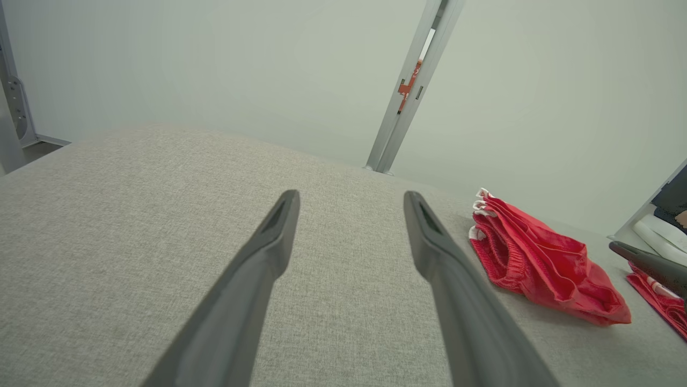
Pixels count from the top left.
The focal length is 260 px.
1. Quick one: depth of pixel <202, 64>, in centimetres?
64.6 cm
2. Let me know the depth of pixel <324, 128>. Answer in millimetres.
733 mm
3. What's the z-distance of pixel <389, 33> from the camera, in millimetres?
616 mm
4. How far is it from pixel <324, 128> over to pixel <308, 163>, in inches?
13.3 in
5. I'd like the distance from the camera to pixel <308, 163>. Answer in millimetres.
418 mm
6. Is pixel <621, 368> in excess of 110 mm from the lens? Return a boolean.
True
